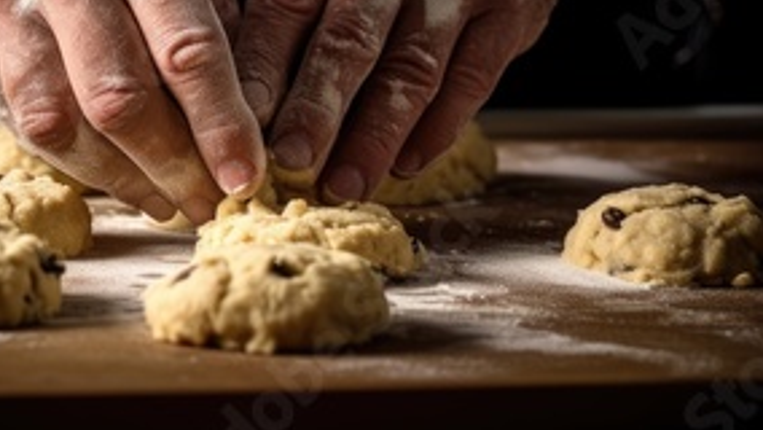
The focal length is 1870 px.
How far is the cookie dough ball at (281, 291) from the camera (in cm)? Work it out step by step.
Opposite edges: (143, 305), (387, 296)
Physical size ≈ 6.3 cm
Size in the image = √((387 - 143)² + (305 - 296)²) = 244 px
Distance from the camera = focal length · physical size / size in the image = 1870 · 6.3 / 244 = 48.3 cm
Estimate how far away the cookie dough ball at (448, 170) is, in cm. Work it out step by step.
Opposite edges: (373, 201), (481, 127)
Physical size ≈ 4.8 cm
Size in the image = √((481 - 373)² + (201 - 127)²) = 131 px
Distance from the camera = focal length · physical size / size in the image = 1870 · 4.8 / 131 = 68.5 cm
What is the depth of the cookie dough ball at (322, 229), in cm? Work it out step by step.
Opposite edges: (197, 231), (420, 258)
Physical size ≈ 6.7 cm
Size in the image = √((420 - 197)² + (258 - 231)²) = 225 px
Distance from the camera = focal length · physical size / size in the image = 1870 · 6.7 / 225 = 55.7 cm
